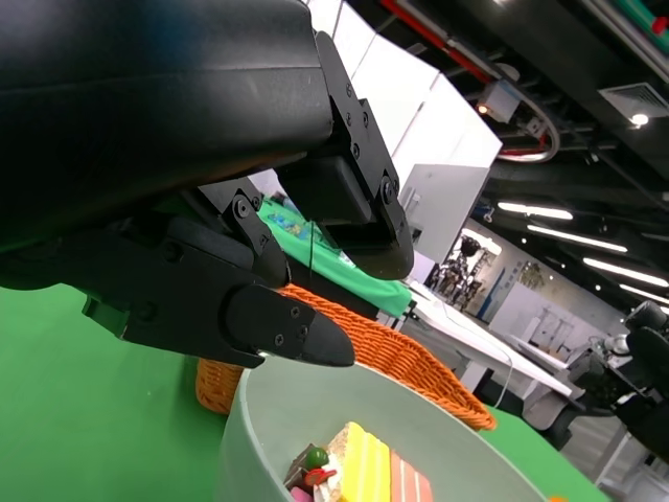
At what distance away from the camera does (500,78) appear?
4635 millimetres

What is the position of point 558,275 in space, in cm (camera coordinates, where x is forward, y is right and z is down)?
(630.1, 337.7, 36.3)

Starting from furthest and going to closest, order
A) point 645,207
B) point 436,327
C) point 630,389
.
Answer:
point 645,207 → point 436,327 → point 630,389

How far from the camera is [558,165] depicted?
226.81 inches

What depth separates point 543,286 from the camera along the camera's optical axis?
6.205 metres

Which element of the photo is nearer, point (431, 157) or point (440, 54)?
point (431, 157)

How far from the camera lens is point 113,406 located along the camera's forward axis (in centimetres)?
27.5

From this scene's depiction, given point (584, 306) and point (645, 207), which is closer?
point (645, 207)

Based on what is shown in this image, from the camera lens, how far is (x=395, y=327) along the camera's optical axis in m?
1.077

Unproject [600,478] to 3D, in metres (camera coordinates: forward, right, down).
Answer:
(2.968, 1.910, 1.666)

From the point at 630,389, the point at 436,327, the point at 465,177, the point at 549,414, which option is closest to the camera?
the point at 630,389

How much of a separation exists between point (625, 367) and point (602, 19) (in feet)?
12.161

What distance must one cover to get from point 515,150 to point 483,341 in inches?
206.41

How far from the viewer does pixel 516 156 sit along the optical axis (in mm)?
5821

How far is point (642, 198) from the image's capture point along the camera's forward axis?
202.52 inches

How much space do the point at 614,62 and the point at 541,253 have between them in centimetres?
318.2

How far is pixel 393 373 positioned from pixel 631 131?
17.120 feet

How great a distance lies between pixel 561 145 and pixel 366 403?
20.016ft

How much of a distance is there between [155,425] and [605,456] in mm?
3662

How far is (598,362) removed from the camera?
308 mm

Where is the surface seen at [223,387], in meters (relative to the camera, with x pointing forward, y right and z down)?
(0.320, -0.093, 0.106)

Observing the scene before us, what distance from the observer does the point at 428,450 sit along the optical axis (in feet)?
0.974

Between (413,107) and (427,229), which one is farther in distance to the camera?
(413,107)
